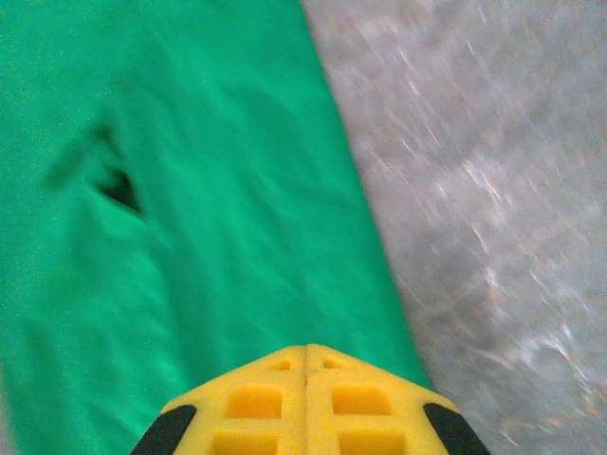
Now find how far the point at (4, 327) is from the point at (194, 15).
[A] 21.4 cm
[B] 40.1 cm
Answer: [A]
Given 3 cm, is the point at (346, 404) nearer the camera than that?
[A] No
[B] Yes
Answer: [A]
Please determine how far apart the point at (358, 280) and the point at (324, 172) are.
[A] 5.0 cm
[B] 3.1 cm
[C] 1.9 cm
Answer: [A]
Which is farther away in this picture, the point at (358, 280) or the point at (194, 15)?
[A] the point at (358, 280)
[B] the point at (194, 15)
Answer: [B]
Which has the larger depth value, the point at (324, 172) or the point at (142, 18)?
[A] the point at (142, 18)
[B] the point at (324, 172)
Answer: [A]
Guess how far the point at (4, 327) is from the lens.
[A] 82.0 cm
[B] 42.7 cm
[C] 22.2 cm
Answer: [C]
